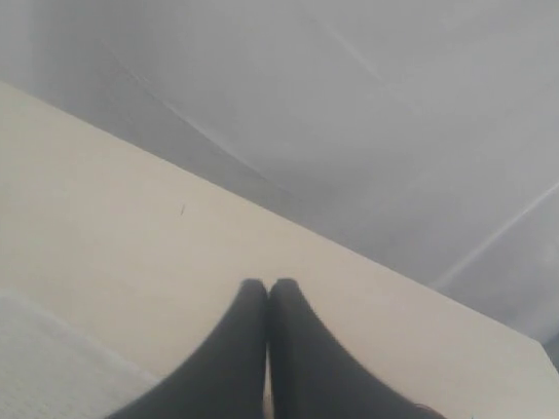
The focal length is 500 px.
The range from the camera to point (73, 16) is 70.3 centimeters.
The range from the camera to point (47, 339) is 28.5 centimeters.
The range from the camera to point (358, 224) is 107.5 centimeters.
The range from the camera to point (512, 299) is 131.3 centimeters.
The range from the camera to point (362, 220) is 106.7 centimeters.
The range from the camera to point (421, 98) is 89.0 centimeters.
